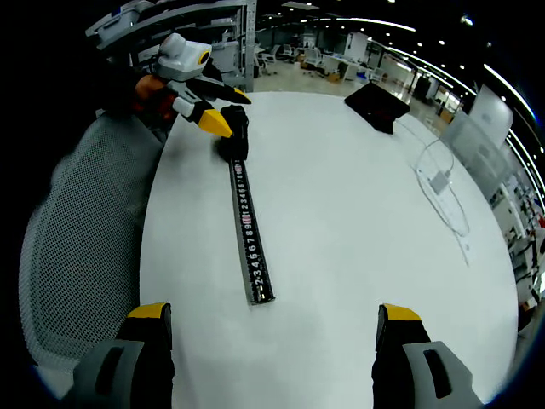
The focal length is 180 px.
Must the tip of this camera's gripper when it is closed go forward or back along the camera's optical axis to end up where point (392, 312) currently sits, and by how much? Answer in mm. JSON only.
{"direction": "back", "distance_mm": 42}

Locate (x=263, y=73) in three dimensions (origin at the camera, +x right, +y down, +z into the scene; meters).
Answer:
(-0.211, -2.989, 2.926)

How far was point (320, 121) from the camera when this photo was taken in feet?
1.248

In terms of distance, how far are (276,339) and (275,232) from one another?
0.125 m

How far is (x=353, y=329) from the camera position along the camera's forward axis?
0.515 feet

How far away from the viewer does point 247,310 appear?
0.167 meters

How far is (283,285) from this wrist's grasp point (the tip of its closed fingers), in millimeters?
60

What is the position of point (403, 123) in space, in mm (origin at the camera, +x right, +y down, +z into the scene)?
(479, -340, 474)

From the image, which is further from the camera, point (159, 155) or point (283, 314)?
point (159, 155)

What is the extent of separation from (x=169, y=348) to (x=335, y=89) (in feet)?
12.181

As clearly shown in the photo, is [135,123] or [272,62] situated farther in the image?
[272,62]

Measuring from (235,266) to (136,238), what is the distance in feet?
0.584

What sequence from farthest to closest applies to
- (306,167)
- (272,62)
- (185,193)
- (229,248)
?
(272,62) > (306,167) > (185,193) > (229,248)

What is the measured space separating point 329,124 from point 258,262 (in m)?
0.358

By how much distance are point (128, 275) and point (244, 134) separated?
282 mm

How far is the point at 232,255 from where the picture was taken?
20.0 cm

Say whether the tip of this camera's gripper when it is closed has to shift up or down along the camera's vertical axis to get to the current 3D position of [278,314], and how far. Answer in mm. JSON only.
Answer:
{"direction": "down", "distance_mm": 40}

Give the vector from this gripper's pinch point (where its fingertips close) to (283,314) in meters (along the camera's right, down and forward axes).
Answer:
(0.007, 0.040, 0.041)

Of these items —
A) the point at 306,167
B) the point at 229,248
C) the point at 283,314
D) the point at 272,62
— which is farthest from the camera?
the point at 272,62

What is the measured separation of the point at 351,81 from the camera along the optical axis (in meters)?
3.183

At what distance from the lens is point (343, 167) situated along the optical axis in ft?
0.959

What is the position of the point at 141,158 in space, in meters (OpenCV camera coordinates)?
(-0.265, -0.117, 0.279)

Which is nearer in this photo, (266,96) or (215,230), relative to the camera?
(215,230)

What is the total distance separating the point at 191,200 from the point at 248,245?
11.4cm

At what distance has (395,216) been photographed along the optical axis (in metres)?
0.242

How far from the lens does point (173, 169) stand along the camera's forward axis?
27.1cm

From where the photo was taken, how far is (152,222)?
0.215 metres
